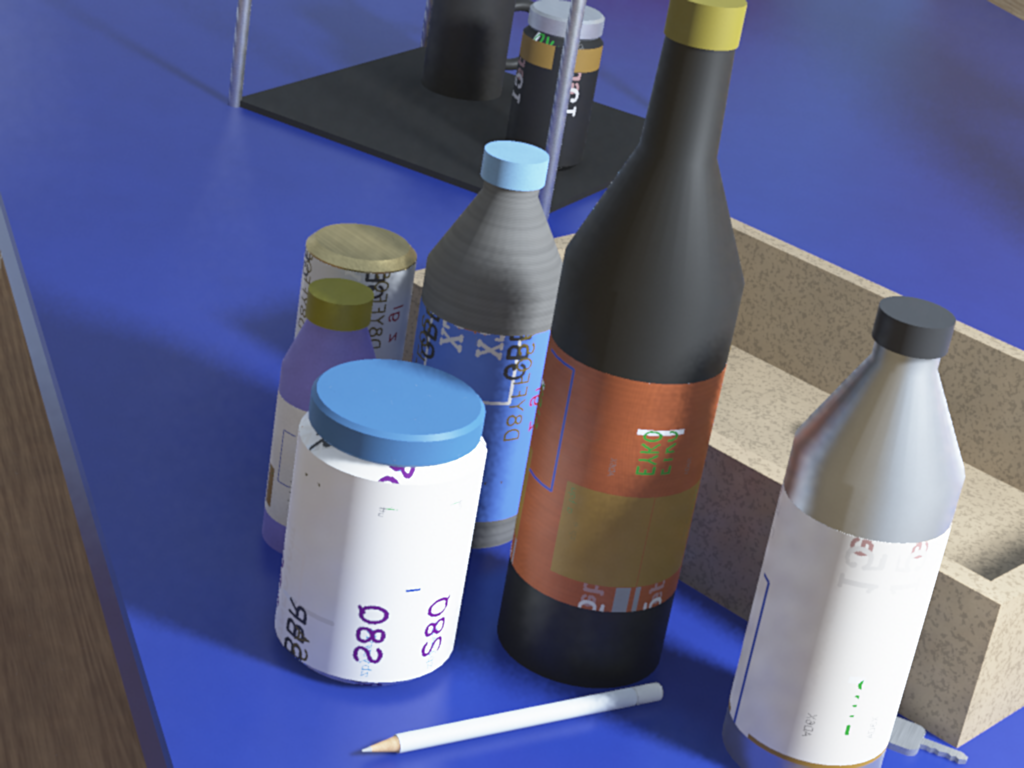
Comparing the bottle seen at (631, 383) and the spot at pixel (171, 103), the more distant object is the spot at pixel (171, 103).
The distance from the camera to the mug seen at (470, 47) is 1.6 m.
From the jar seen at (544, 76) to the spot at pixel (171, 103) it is 0.3 m.
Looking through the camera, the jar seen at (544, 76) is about 1.4 m away.
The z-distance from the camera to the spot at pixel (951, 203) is 1.6 m.
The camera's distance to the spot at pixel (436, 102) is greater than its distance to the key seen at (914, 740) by 0.7 m.
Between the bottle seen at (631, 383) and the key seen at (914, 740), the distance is 0.2 m.
